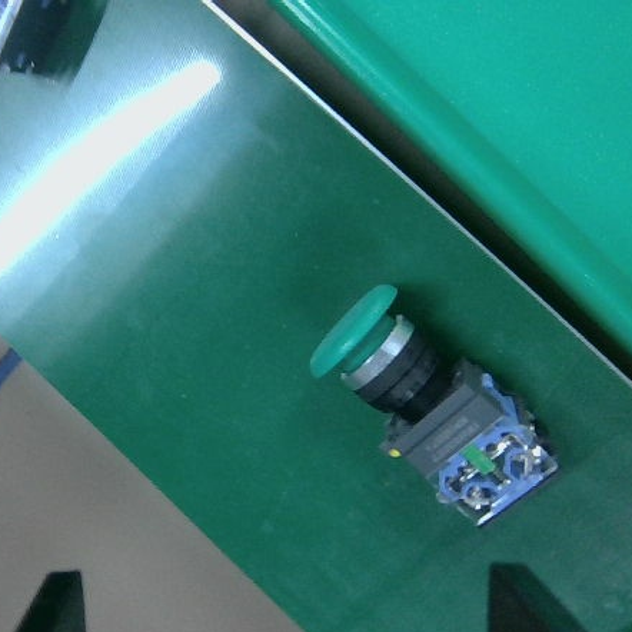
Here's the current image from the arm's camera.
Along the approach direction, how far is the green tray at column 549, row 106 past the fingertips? 11.6 cm
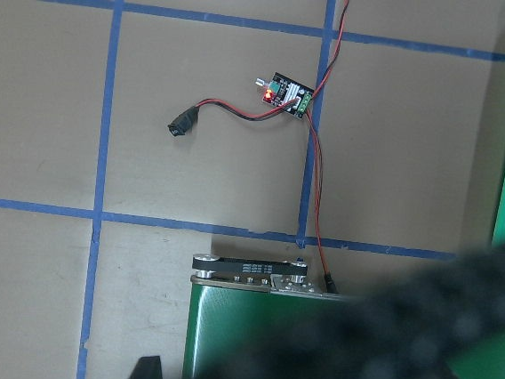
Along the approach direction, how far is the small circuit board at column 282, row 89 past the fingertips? 32.5 cm
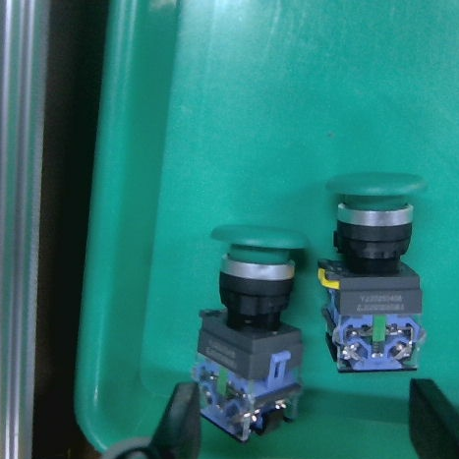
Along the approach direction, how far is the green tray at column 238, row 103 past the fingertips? 4.3 cm
